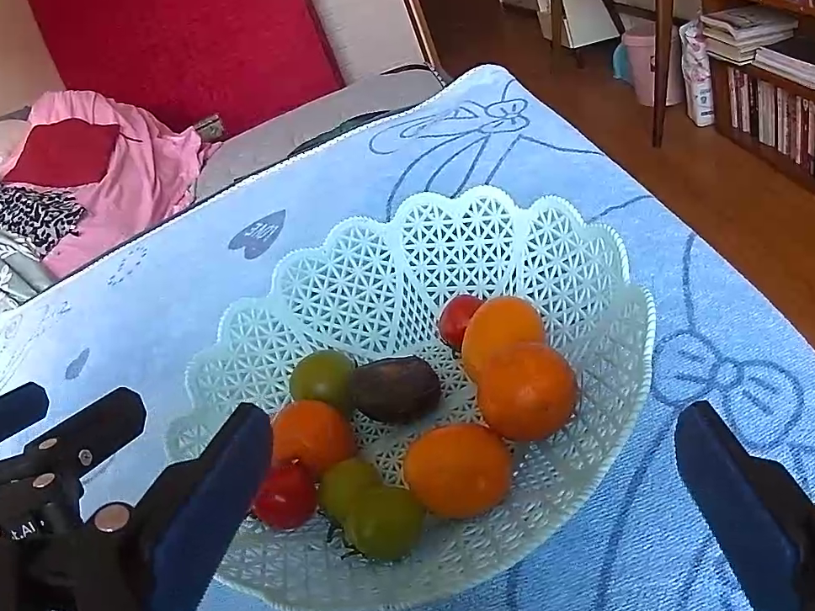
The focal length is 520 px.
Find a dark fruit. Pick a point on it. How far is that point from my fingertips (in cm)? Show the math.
Where the fingertips would meet: pixel (472, 408), depth ~ 12.9 cm
Dark fruit: pixel (392, 391), depth ~ 22.0 cm
Forward = object depth - fingertip depth = 22.0 - 12.9 = 9.1 cm
Right of the fingertips ~ -3.4 cm
Down from the fingertips ~ 1.8 cm
Straight-line distance = sqrt(forward**2 + right**2 + down**2) = sqrt(9.1**2 + (-3.4)**2 + 1.8**2) = 9.9 cm
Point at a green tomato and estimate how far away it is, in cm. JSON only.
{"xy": [383, 524], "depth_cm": 16.6}
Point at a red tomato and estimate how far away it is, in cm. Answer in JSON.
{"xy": [285, 502], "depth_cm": 18.1}
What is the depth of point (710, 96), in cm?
174.0
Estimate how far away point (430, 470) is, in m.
0.18
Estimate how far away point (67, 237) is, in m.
1.10
